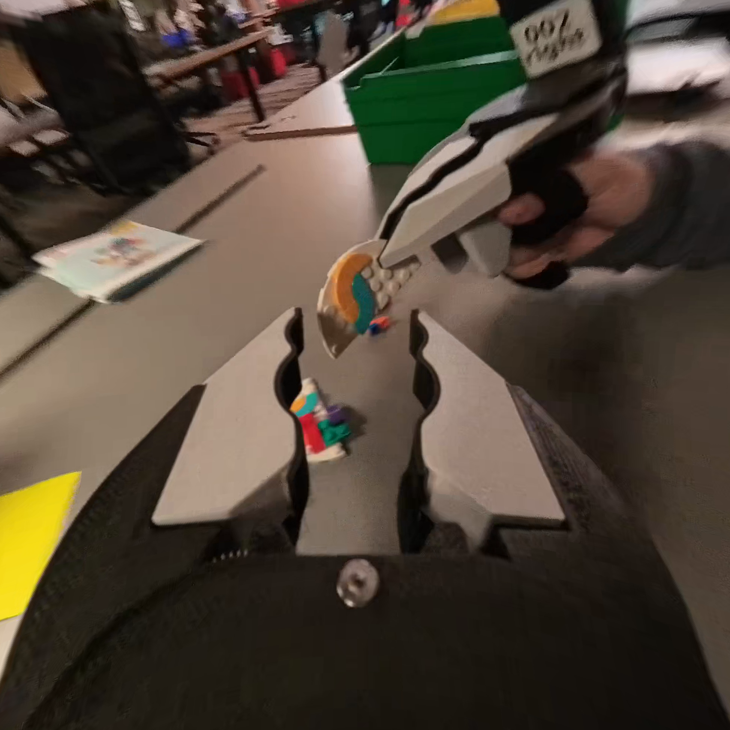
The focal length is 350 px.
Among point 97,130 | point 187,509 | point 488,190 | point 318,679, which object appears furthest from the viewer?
point 97,130

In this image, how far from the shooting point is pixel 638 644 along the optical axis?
0.05 metres

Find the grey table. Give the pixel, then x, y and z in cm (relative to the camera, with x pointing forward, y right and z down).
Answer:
[217, 337], at (29.3, -12.6, -2.5)

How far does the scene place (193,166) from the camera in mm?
2896

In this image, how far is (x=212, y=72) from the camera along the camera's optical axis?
14.683 feet

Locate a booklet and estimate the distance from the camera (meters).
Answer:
(115, 256), 0.398 meters

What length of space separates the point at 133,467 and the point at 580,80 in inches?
9.13

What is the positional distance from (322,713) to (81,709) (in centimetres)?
2.7

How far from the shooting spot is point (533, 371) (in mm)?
210

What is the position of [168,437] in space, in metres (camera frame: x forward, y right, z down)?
(0.078, -0.044, 0.016)

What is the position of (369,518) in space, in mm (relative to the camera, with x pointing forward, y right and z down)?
(177, 2, 76)

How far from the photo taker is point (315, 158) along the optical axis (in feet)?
1.72

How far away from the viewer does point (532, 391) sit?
0.20m

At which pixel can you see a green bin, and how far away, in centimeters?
[431,100], 36.4 centimeters

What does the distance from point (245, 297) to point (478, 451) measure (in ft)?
0.96

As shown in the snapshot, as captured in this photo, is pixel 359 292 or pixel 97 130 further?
pixel 97 130

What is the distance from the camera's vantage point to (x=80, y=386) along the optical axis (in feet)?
0.94

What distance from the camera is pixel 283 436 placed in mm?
79

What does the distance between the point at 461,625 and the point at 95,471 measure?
0.871ft

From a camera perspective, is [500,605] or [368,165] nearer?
[500,605]
